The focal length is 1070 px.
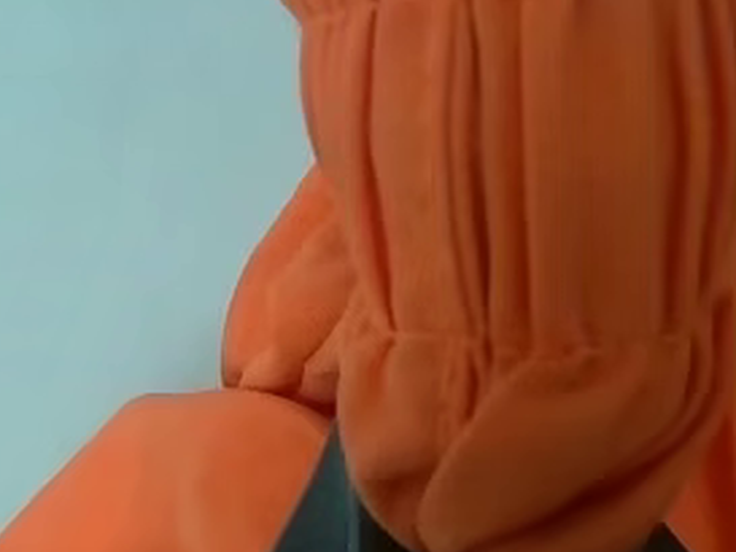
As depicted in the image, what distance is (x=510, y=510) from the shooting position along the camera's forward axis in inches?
2.36

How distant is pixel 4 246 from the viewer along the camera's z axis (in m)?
0.275

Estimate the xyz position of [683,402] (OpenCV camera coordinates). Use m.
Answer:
(0.018, 0.007, 0.061)

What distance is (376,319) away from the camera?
0.211ft

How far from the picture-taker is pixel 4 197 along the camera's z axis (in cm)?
28.0

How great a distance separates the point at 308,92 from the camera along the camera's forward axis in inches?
2.59

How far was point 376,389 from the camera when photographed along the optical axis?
0.064m

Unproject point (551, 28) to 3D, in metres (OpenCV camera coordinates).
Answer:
(0.010, -0.013, 0.058)

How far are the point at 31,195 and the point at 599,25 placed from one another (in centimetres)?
24.3

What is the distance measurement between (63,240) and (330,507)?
21.8cm

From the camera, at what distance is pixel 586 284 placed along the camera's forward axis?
2.32 inches

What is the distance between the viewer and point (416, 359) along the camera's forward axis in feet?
0.204

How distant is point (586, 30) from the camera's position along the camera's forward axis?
0.058 m

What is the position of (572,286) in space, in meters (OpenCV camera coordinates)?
(0.011, 0.001, 0.059)

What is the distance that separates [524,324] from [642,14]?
0.058 ft

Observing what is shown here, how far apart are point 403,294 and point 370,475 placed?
0.037ft
